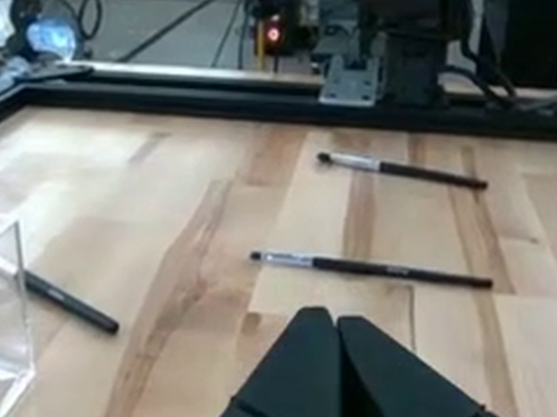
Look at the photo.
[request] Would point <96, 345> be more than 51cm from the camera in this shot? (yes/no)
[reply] no
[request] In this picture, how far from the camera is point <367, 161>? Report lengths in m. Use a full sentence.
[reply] Point <367, 161> lies at roughly 0.59m from the camera.
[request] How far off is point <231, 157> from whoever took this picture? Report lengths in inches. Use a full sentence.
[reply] Relative to the camera, point <231, 157> sits at a depth of 24in.
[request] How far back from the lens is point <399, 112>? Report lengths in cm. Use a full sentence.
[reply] The distance from the camera to point <399, 112> is 67cm.
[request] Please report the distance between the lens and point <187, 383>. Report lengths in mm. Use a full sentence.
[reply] The distance from the camera to point <187, 383> is 338mm.
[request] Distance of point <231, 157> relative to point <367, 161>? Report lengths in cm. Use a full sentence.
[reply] As the crow flies, point <367, 161> to point <231, 157> is 11cm.
